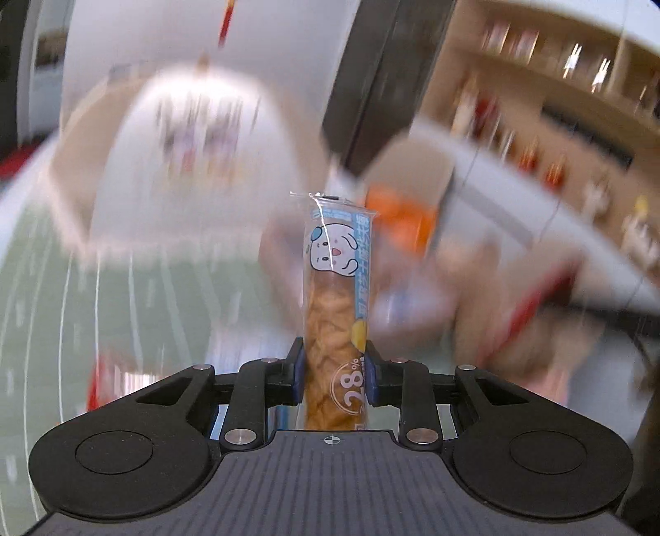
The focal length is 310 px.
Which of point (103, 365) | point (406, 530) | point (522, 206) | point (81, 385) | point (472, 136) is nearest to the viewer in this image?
point (406, 530)

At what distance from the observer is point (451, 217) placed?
50.79 inches

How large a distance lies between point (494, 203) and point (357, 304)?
1207mm

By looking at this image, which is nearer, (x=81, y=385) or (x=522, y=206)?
(x=81, y=385)

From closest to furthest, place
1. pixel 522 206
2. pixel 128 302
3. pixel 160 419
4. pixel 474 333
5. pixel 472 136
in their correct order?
pixel 160 419, pixel 128 302, pixel 474 333, pixel 522 206, pixel 472 136

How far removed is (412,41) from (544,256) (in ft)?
4.372

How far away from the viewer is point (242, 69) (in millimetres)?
1568

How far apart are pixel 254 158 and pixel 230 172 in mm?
46

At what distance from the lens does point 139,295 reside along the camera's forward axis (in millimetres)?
320

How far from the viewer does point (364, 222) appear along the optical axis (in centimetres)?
15.9

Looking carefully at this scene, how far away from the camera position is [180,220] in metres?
0.416

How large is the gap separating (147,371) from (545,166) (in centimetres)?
153.1

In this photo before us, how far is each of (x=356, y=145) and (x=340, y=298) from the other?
6.086 ft

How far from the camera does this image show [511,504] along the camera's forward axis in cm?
3.6

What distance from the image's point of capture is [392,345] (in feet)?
1.185

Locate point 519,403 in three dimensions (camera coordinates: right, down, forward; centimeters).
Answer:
(5.3, 3.7, 7.0)

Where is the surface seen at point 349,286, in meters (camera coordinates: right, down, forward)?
(0.008, 0.006, 0.142)

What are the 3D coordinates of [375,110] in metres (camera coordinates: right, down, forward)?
(0.262, -0.950, 1.616)

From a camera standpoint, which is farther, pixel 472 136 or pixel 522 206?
pixel 472 136

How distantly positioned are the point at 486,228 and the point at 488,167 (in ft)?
0.842

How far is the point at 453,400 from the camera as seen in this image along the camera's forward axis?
0.090 m

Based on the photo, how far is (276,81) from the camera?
1.723 metres
